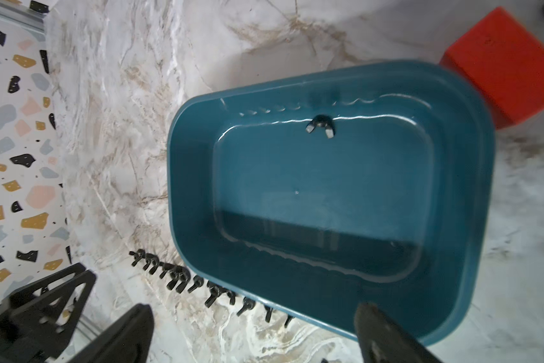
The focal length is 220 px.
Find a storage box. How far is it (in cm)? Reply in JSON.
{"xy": [318, 200], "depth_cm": 21.1}
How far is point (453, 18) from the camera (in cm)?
15.1
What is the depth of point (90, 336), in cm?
57.0
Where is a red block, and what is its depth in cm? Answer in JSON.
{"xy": [505, 66], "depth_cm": 12.1}
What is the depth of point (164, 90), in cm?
31.8
